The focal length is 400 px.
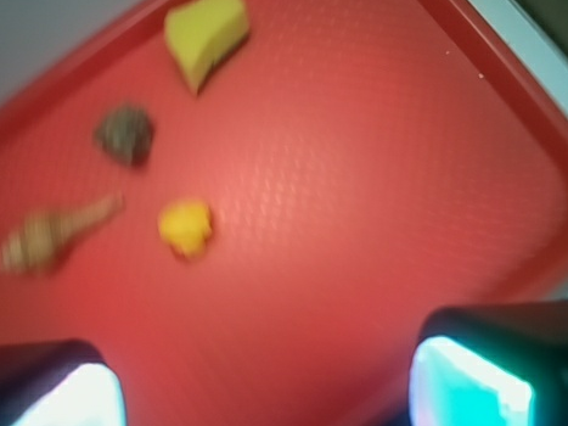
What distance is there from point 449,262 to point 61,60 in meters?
0.29

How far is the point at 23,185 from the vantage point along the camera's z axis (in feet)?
0.86

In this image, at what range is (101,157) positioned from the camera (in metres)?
0.26

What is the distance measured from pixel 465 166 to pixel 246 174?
0.14m

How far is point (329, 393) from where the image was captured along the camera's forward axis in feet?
0.78

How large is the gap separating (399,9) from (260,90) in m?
0.11

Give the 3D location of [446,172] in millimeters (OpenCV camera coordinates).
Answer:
(104, -26, 256)

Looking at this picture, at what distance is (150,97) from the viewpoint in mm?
269

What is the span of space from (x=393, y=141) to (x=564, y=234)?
0.398 feet

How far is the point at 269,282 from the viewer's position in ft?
0.82

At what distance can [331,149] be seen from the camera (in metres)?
0.26

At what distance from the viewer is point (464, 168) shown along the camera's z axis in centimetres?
25.6

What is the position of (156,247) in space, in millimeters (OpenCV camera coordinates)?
(-82, 22, 255)

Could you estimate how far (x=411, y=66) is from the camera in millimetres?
267

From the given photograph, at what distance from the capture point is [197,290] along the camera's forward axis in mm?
250

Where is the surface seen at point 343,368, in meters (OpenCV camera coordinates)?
(0.036, 0.094, 0.241)

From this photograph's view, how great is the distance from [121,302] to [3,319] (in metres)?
0.08

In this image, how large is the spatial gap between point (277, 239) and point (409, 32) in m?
0.17
